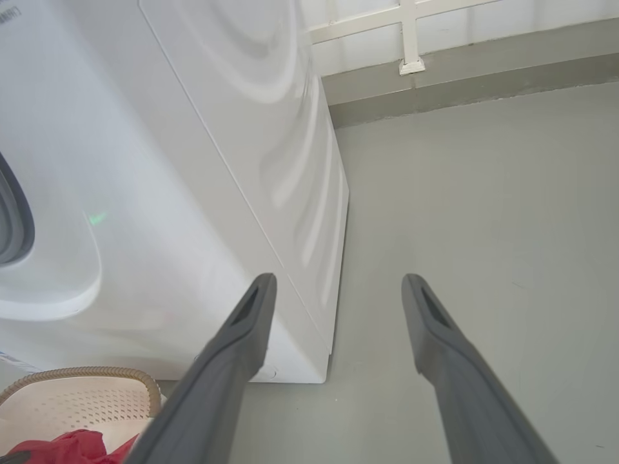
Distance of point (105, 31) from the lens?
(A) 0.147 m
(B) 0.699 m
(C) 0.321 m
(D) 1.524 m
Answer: A
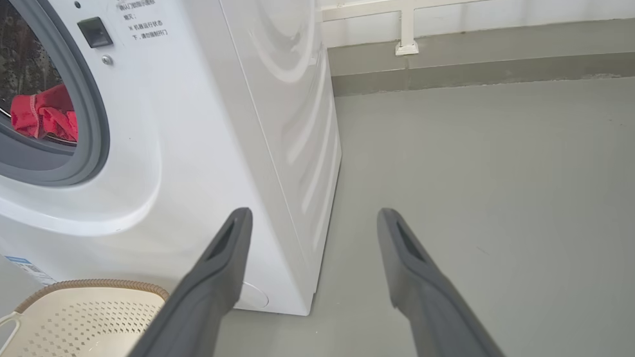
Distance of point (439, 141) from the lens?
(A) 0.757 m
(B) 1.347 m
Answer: A
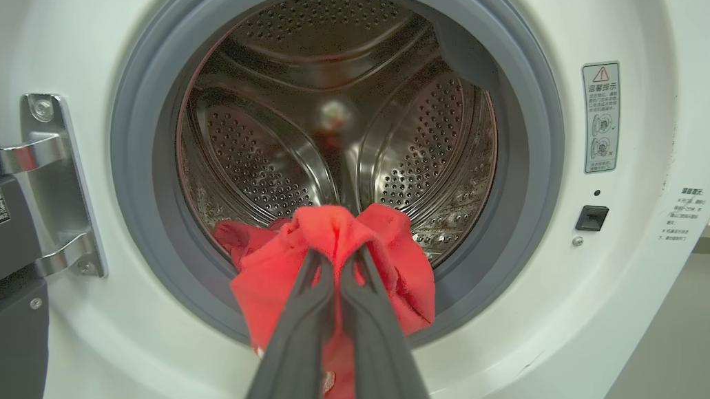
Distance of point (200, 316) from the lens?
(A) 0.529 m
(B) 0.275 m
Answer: B
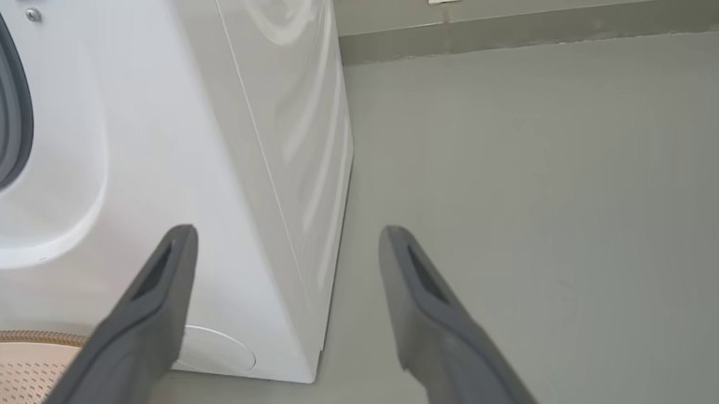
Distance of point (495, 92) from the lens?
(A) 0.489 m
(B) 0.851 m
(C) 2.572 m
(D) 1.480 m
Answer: B
